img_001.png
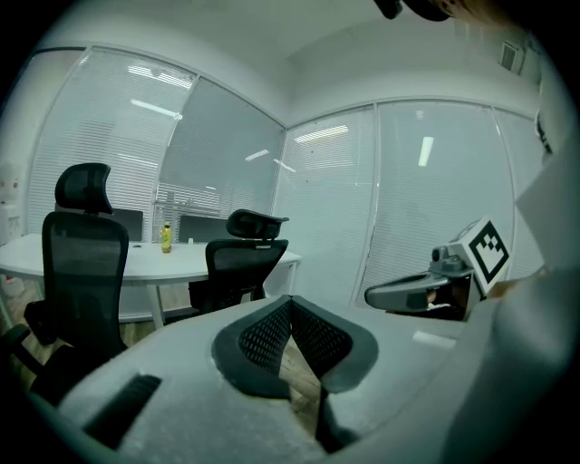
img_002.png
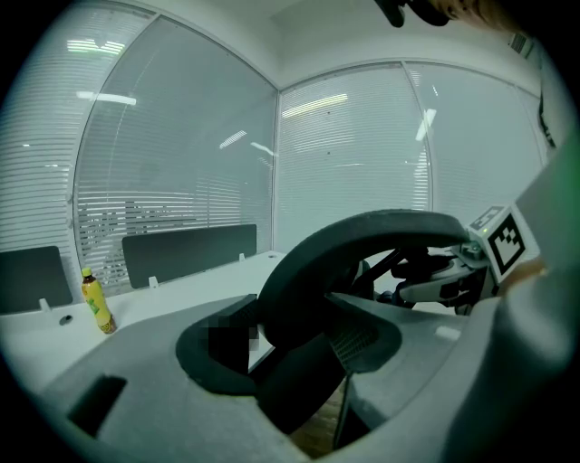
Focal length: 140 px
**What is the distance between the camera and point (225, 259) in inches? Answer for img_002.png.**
31.3

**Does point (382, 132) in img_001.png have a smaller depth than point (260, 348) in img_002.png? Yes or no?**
no

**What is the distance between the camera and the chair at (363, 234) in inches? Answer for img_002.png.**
2.7

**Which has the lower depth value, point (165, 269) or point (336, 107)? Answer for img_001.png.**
point (165, 269)

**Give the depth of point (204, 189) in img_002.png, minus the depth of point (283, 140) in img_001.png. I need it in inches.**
-40.4

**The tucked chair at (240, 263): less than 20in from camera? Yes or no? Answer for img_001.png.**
no

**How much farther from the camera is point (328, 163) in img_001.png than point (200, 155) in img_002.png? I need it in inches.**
26.2

